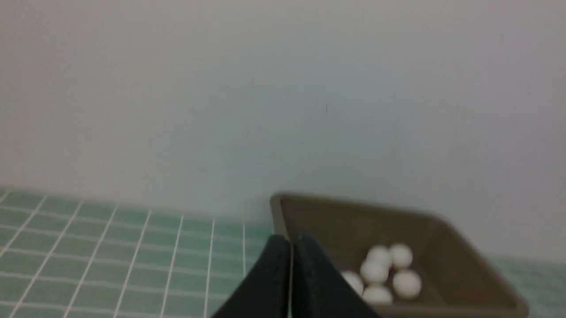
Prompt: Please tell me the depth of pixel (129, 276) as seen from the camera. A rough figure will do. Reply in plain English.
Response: Around 43 cm.

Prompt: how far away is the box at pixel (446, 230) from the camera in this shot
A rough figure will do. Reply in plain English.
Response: 49 cm.

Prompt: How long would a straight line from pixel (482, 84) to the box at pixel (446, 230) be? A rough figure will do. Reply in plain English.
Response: Roughly 18 cm.

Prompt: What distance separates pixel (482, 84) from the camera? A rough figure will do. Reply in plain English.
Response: It's roughly 48 cm from the lens.

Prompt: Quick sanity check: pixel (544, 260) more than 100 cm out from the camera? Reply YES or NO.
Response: NO

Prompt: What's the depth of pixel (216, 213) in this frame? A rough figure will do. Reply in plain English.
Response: 54 cm from the camera.

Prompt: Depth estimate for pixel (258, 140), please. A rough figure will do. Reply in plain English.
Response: Somewhere near 49 cm.

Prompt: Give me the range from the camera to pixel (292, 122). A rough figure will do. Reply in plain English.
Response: It's 48 cm away.

